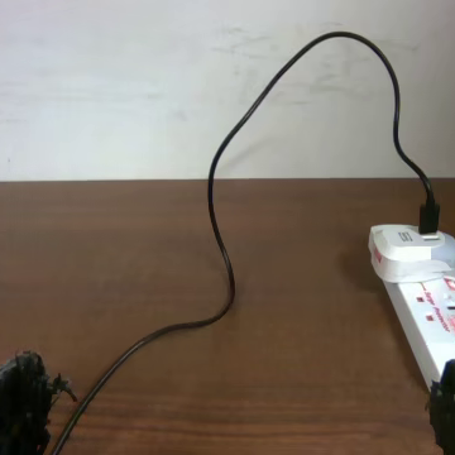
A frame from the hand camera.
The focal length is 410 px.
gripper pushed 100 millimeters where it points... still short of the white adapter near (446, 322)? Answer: Yes.
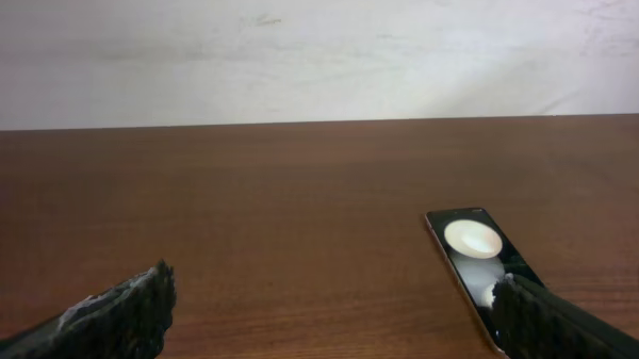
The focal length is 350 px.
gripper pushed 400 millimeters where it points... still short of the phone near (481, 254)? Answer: No.
